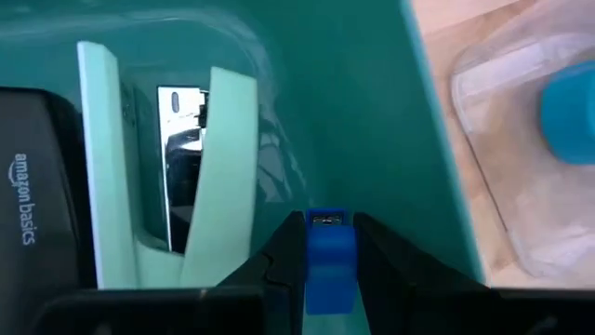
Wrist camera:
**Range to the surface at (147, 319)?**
0.037 metres from the camera.

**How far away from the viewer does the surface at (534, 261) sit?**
It's about 0.179 metres away.

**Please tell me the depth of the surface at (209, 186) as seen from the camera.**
Approximately 0.095 metres.

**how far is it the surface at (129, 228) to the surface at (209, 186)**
Just about 0.027 metres.

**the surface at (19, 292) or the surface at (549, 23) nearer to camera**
It's the surface at (19, 292).

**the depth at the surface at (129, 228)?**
Maybe 0.091 metres.

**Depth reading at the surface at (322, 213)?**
It's 0.105 metres away.

